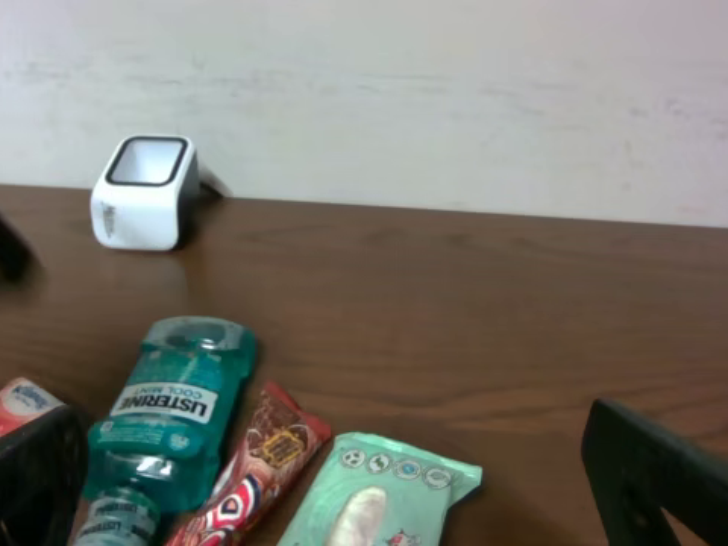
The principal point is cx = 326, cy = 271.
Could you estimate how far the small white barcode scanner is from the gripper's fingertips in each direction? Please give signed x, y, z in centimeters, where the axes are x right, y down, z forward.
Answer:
(-17.4, -11.4, 38.2)
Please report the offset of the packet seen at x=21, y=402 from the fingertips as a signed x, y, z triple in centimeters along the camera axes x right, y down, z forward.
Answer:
(-17.4, 4.1, 18.5)
